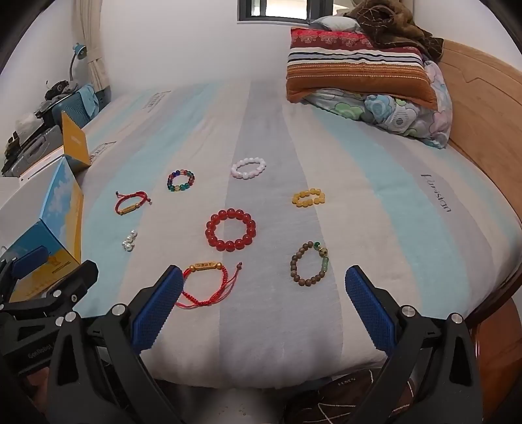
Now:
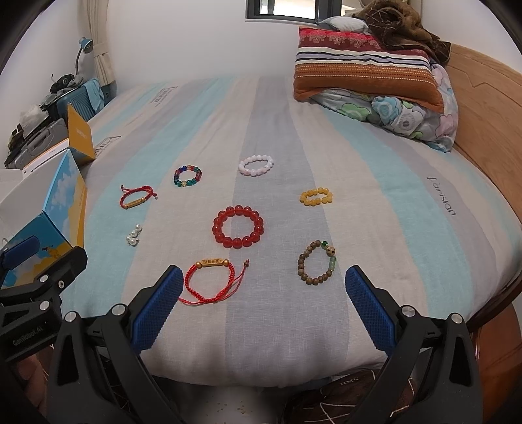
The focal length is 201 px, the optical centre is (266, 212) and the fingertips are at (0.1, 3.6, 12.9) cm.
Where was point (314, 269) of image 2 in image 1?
[306, 270]
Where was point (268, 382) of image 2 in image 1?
[262, 383]
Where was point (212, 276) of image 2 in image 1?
[205, 279]
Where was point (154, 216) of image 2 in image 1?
[148, 221]
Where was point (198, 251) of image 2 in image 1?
[191, 255]
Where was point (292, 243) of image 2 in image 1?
[284, 245]
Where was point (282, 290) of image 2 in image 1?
[274, 292]
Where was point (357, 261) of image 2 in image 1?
[352, 261]
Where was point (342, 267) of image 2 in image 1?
[335, 268]
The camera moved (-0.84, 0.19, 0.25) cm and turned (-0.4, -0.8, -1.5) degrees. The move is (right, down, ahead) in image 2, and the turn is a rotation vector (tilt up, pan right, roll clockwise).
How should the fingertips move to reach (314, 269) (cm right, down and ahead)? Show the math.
Match in image 1: (306, 270)
Lens distortion: small
Corrected for the turn = (306, 270) rotated by (0.4, 0.8, 1.5) degrees = (307, 270)
Disparity in x = 307 - 314 = -7 px, too small to triangulate
Estimated depth: about 25.3 cm
Right of the camera: about 6.3 cm
Down from the camera: about 7.5 cm
Offset = (right, down, depth) - fingertips = (6.3, 7.5, 25.3) - (0.1, 3.6, 12.9) = (6.2, 3.9, 12.4) cm
If I closed now, would that point be between the fingertips? no
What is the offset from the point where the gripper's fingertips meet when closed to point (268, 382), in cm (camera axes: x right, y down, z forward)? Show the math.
Match in image 1: (262, 383)
Lens distortion: too large to triangulate
Estimated depth: about 16.4 cm
Right of the camera: about 0.2 cm
Down from the camera: about 18.8 cm
Offset = (right, down, depth) - fingertips = (0.2, 18.8, 16.4) - (0.1, 3.6, 12.9) = (0.1, 15.2, 3.5) cm
If I closed now, would that point be between the fingertips? no
